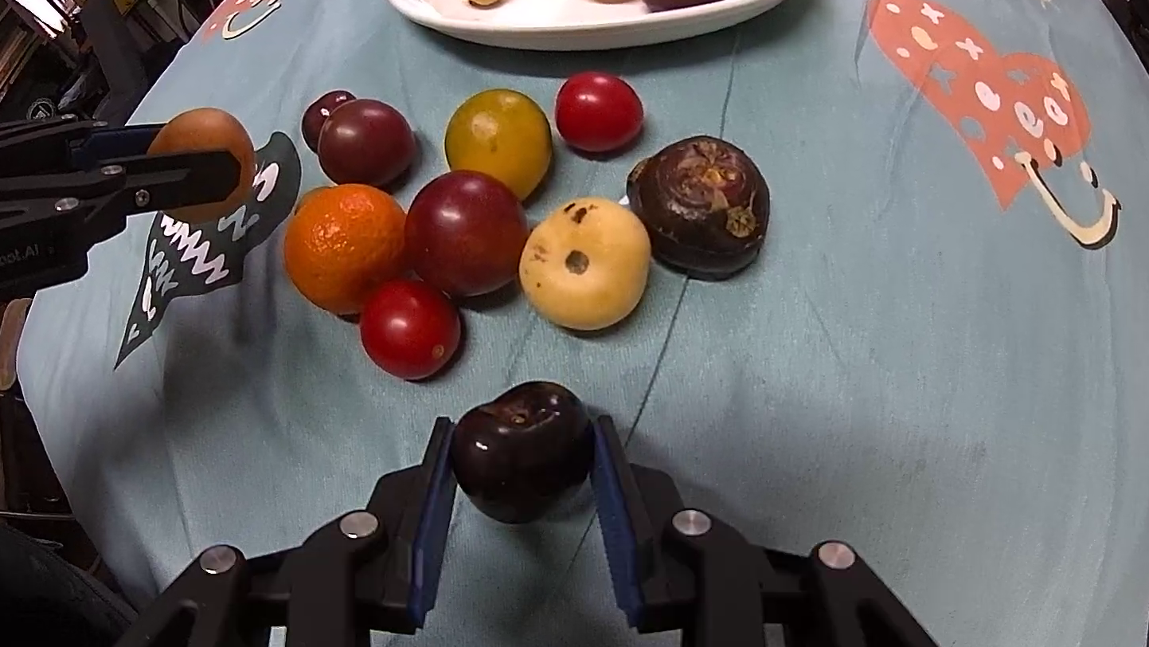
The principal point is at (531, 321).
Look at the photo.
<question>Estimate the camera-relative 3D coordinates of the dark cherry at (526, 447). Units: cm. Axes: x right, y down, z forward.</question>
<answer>(0.0, 2.9, 9.9)</answer>
